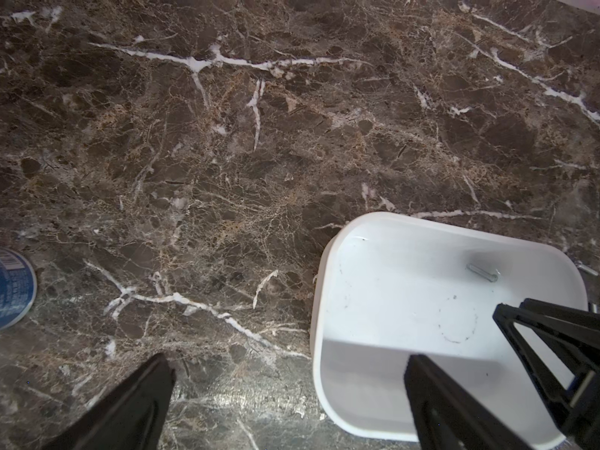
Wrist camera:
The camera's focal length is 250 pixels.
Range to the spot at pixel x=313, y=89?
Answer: Depth: 27.5 centimeters.
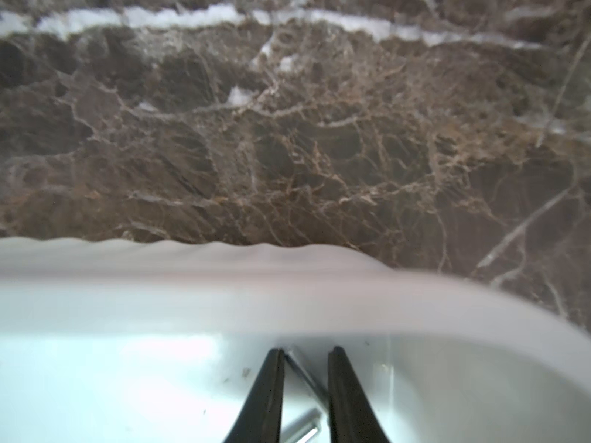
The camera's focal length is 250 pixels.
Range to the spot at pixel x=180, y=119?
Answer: Depth: 8.8 centimeters.
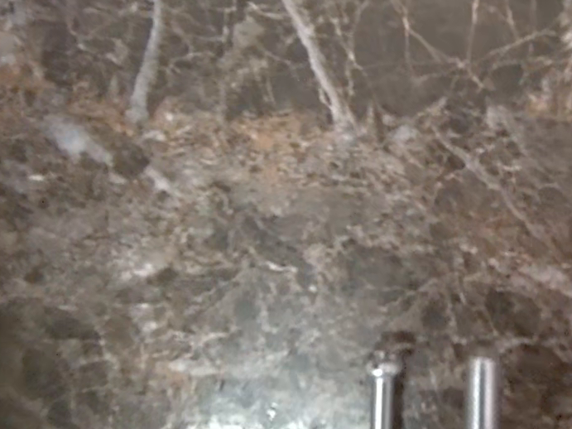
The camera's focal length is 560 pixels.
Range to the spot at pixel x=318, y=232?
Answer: Depth: 12.0 centimeters.
